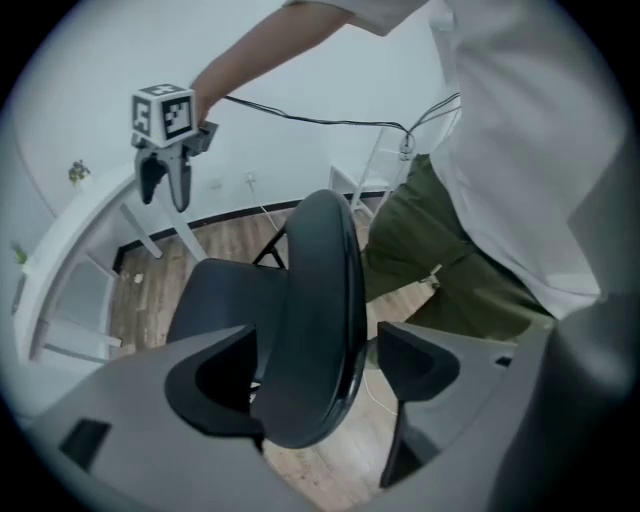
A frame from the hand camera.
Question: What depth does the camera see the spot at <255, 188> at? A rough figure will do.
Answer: Estimated at 113 centimetres.

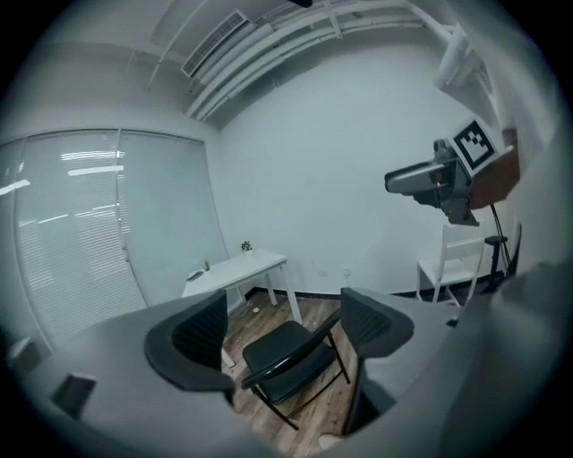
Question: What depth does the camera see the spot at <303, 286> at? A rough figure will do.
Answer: Estimated at 160 centimetres.

